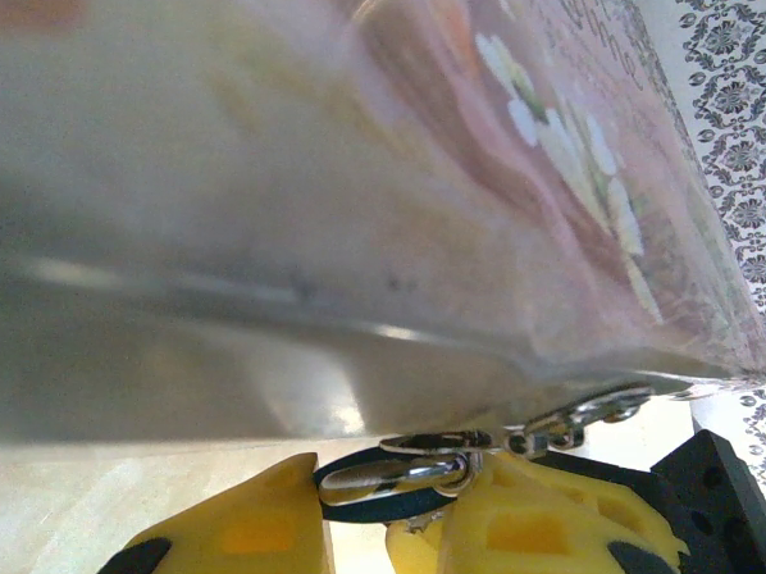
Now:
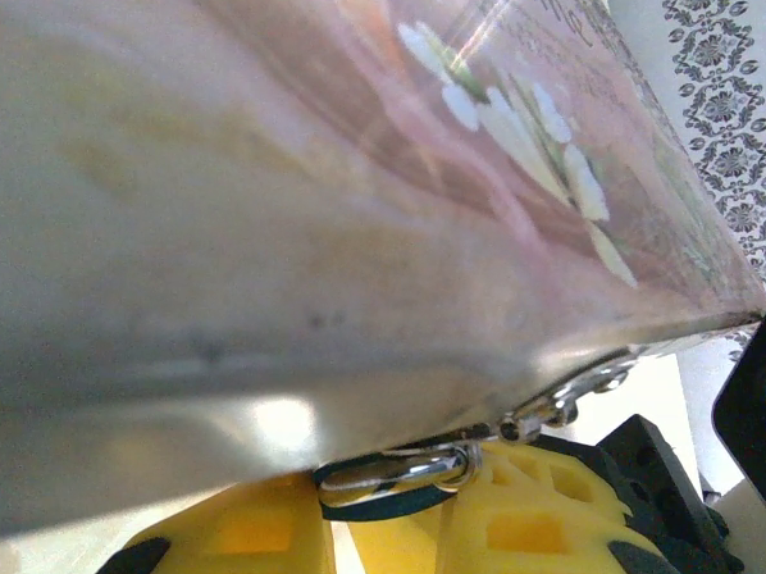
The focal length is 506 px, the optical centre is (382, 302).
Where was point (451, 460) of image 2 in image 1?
moved
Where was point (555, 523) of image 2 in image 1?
on the gripper
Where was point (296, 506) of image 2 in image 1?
on the gripper
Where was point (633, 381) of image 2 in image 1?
hidden
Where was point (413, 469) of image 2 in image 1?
moved
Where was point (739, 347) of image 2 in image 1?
hidden
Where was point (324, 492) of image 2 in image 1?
on the gripper
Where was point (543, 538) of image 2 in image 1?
on the gripper
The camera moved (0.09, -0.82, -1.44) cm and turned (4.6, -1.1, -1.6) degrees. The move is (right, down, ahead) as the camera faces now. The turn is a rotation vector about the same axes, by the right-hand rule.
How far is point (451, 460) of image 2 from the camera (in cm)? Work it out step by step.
Same point in image 1: it moved, so can't triangulate
Depth by eye ≈ 7.7 cm
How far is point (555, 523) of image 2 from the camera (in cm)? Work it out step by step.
Same point in image 1: it moves with the camera, so can't triangulate
Depth by eye ≈ 6.9 cm
